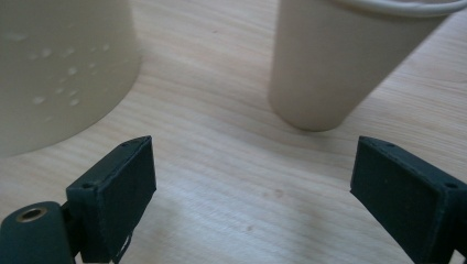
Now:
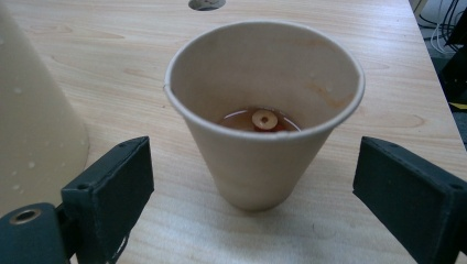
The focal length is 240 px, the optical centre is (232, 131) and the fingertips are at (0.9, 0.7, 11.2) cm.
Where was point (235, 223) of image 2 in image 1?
[289, 138]
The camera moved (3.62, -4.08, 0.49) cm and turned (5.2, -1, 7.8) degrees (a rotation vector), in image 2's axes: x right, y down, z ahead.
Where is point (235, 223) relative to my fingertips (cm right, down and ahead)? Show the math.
Match in image 1: (289, 138)
Lens distortion: small
Corrected for the turn = (289, 138) rotated by (-5.2, 1, -7.8) degrees = (296, 152)
Disparity in y = 152 - 223 = -71 px
Pixels from centre = 152 - 131 = 21 px
Depth = (focal length * move down - pixels from centre * move ahead) / disparity = (240 * (-4.08) - 21 * 0.49) / (-71) = (-979.2 - 10.29) / (-71) = -989.49 / (-71) = 13.9 cm
Right of the camera = (x - centre x) * depth / focal length = (235 - 232) * 13.9 / 240 = 0.2 cm
Down from the camera = (y - centre y) * depth / focal length = (223 - 131) * 13.9 / 240 = 5.3 cm
From the fingertips = (right, down, depth) - fingertips = (0.2, 5.3, 13.9) - (0.9, 0.7, 11.2) = (-0.7, 4.6, 2.7) cm
Would the fingertips close on that exact spot? no
